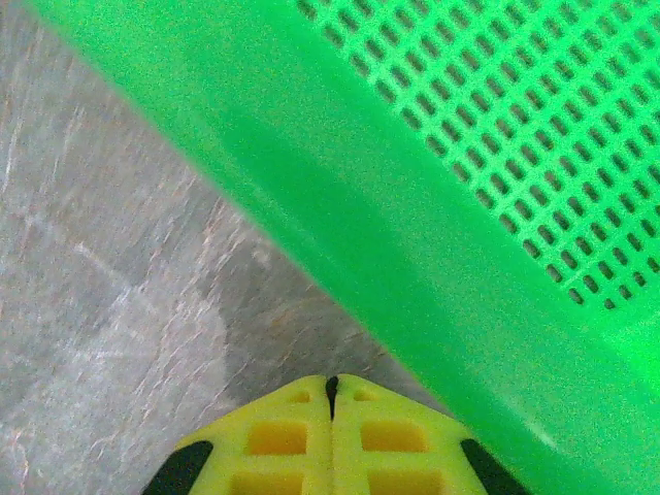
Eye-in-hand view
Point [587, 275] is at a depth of 12.8 centimeters.
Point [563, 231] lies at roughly 12.7 centimeters from the camera.
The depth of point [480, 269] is 12.2 centimeters.
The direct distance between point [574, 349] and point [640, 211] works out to 5.1 centimeters.
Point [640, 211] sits 13.1 centimeters from the camera.
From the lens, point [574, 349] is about 12.5 centimeters away.
